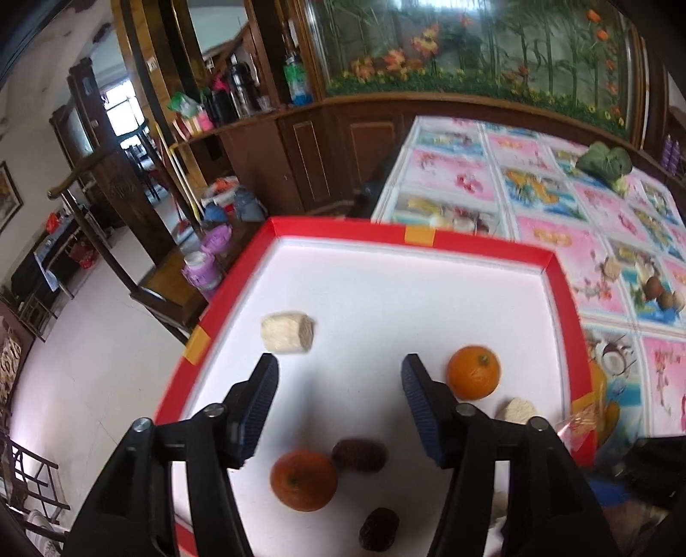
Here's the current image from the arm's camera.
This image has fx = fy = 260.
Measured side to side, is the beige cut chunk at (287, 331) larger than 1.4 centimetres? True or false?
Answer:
True
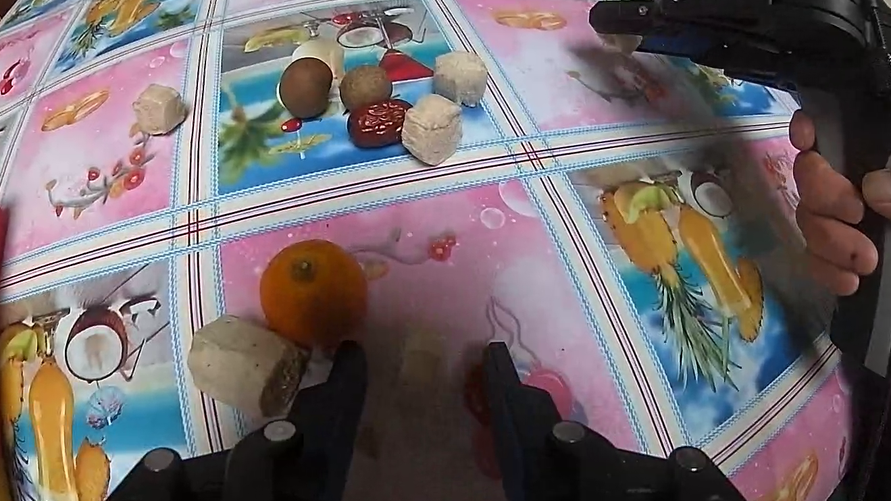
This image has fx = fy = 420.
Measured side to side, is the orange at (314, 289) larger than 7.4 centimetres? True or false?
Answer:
False
